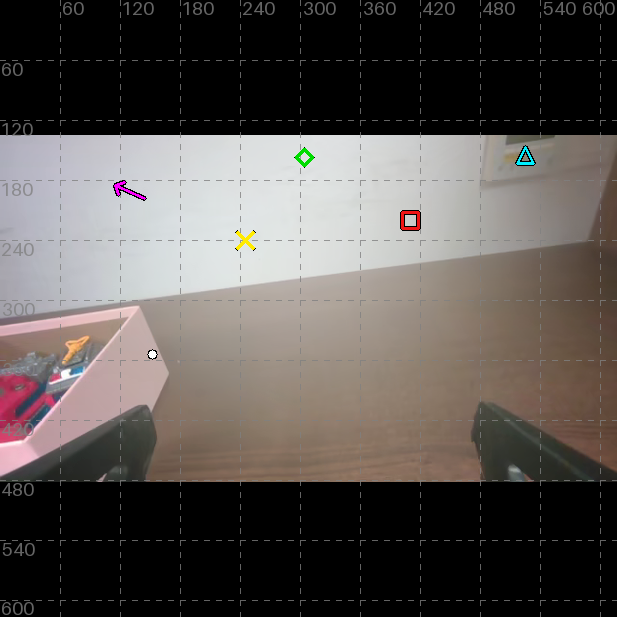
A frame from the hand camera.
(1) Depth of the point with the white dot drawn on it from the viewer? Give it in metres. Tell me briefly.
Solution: Roughly 0.375m from the viewpoint.
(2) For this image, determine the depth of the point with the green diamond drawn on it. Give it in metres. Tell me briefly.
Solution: Roughly 0.527m from the viewpoint.
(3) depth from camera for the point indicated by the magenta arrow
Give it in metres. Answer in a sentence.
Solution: It's about 0.540m away.
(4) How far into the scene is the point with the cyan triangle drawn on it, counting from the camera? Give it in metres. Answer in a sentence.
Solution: It's about 0.523m away.
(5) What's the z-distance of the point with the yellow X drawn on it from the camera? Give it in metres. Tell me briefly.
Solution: Approximately 0.593m.
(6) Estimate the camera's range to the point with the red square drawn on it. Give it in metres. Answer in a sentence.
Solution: I'd say 0.581m.
